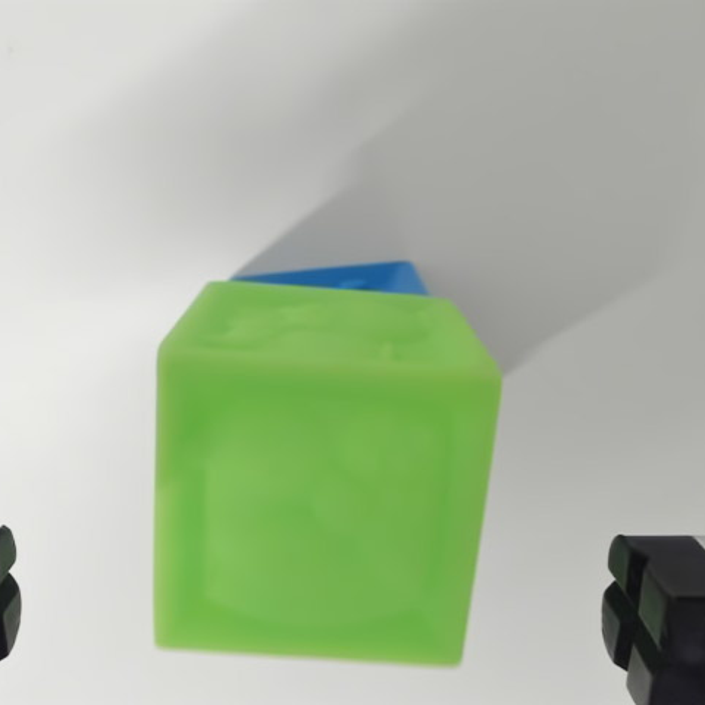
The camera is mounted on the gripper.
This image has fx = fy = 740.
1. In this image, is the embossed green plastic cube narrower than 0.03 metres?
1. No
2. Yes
1
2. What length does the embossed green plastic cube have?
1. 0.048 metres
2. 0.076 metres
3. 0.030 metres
2
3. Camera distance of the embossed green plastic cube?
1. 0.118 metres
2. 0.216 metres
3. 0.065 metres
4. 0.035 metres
1
